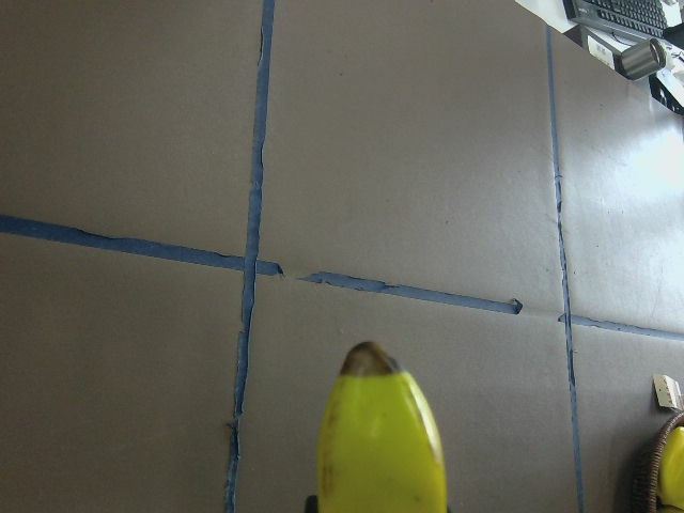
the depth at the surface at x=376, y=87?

about 46.2 centimeters

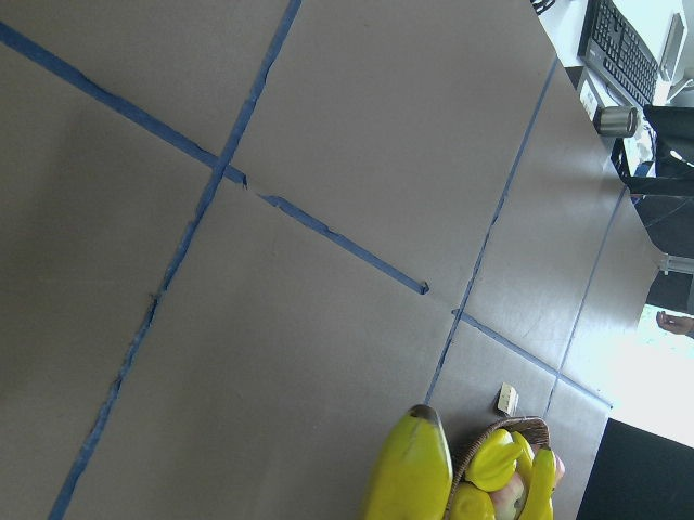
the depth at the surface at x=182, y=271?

about 37.7 centimeters

